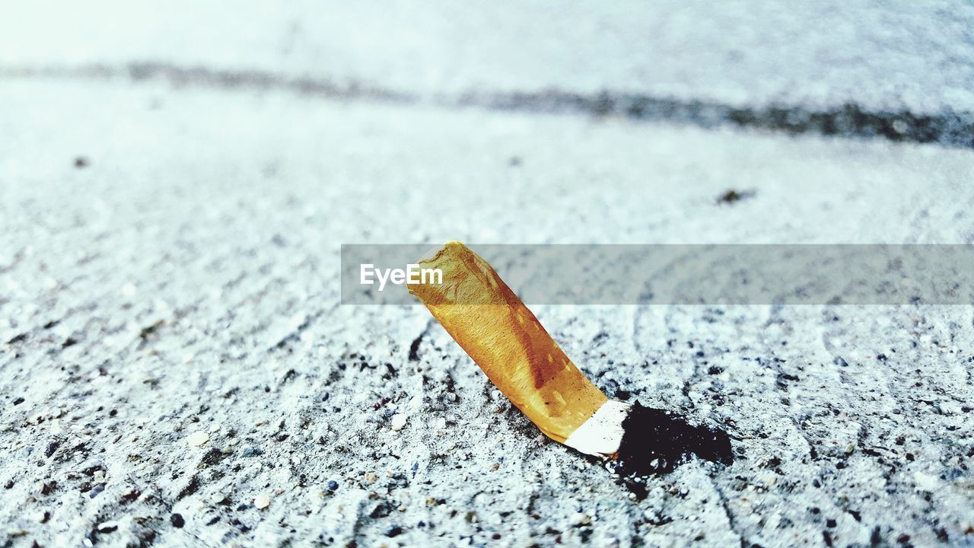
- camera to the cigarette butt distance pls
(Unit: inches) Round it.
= 3
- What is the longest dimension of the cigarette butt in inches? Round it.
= 1
